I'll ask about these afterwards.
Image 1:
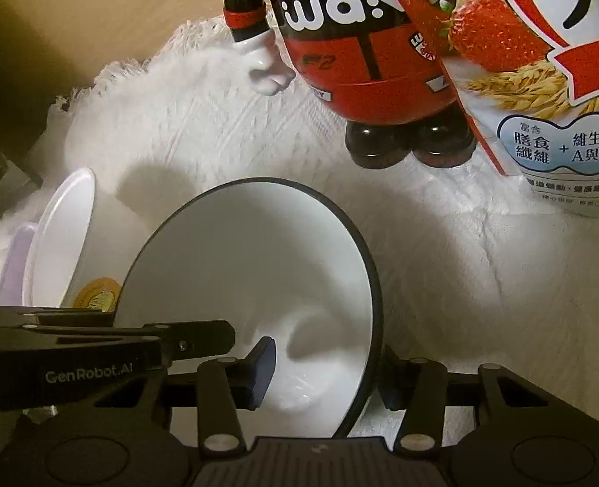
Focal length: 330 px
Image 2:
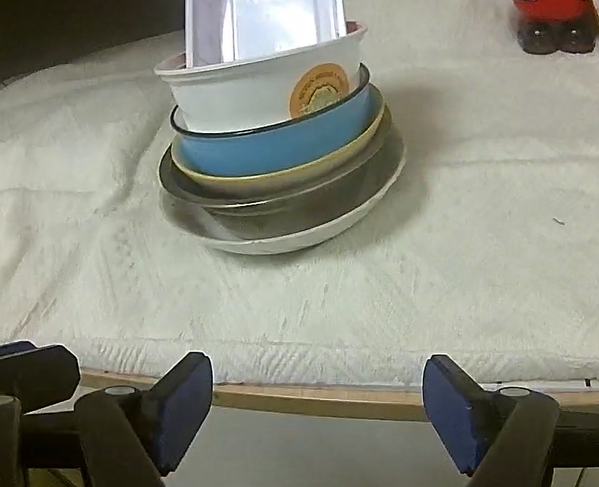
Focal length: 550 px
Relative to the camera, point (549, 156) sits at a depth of 16.0 in.
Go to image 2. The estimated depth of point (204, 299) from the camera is 14.5 in.
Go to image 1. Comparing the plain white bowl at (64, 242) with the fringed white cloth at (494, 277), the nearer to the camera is the fringed white cloth.
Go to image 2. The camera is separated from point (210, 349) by 13.0 in.
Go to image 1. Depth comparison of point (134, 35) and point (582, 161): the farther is point (134, 35).
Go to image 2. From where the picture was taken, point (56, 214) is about 19.6 in away.
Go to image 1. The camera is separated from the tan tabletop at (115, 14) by 9.4 in.
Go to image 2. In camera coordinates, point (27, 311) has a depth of 15.5 in.
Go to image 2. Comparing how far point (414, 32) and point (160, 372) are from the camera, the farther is point (414, 32).
